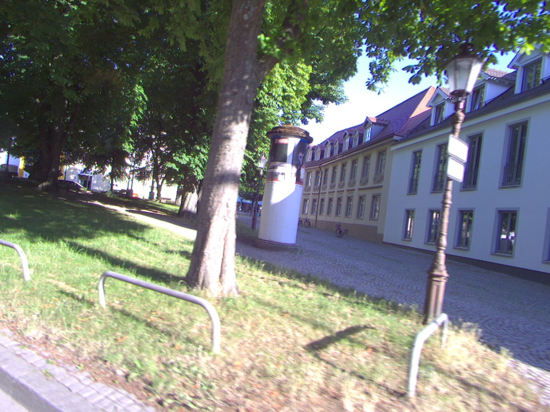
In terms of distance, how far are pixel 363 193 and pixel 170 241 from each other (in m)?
23.1

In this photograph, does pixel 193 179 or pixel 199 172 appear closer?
pixel 199 172

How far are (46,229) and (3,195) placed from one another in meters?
9.23

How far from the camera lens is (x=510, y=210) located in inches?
614

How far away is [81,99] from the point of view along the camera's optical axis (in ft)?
35.4

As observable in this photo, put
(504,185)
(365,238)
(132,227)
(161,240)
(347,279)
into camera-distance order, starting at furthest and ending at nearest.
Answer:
(365,238)
(504,185)
(132,227)
(161,240)
(347,279)

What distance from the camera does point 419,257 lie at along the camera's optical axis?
61.5ft

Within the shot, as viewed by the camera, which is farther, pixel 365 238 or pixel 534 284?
pixel 365 238

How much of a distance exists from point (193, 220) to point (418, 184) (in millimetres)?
14115

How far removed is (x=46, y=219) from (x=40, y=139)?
1296cm

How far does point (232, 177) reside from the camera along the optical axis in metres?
4.67

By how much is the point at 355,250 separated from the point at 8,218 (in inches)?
562

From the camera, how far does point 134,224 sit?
11.5 metres

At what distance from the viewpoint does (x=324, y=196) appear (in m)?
40.4

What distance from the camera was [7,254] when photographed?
19.1 ft

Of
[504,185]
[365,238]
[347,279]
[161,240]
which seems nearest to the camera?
[347,279]

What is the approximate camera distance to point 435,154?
21294 mm

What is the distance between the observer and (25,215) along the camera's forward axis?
10616 millimetres

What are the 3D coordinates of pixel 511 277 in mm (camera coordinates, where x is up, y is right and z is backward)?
(-2804, 9613, -14759)

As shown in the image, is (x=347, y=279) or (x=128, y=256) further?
(x=347, y=279)

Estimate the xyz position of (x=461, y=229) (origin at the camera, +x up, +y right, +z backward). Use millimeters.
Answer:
(-1151, 9595, -18578)

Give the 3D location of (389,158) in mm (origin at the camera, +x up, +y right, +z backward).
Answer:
(3371, 8490, -26787)

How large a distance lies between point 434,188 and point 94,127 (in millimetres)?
23315
